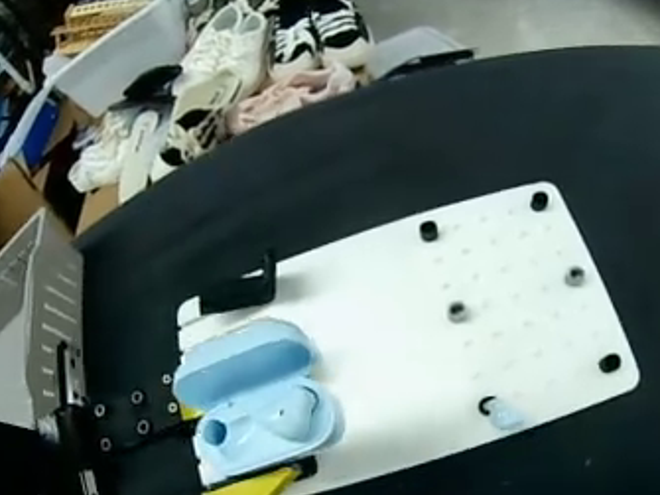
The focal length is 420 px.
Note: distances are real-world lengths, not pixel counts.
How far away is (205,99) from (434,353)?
66.7 cm

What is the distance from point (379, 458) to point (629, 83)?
404 millimetres

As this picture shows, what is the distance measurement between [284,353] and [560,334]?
0.182 metres

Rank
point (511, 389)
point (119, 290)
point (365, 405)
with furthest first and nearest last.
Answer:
point (119, 290)
point (365, 405)
point (511, 389)

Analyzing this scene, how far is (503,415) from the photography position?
0.668ft

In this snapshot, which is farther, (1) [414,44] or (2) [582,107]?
(1) [414,44]

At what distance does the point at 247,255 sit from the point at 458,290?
0.545 feet

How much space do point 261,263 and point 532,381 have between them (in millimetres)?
212

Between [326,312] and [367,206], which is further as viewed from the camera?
[367,206]

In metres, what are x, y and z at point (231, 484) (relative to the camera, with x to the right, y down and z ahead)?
(-0.039, 0.077, 0.125)

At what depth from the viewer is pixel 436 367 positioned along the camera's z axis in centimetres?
23.3

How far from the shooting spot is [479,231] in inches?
10.53

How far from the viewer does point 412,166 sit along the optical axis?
0.320 m

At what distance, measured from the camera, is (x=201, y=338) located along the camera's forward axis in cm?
29.8

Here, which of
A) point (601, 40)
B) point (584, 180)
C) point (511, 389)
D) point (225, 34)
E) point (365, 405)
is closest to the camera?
point (511, 389)

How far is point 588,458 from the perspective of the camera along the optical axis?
0.185m

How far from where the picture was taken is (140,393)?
0.144 metres

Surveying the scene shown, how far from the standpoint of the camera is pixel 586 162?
280 millimetres

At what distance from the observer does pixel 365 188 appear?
1.058ft

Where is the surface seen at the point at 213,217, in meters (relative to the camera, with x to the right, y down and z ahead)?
(-0.103, -0.030, 0.361)

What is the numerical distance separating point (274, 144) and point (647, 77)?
0.371 meters

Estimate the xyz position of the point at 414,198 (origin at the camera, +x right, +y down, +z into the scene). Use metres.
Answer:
(0.061, -0.037, 0.305)
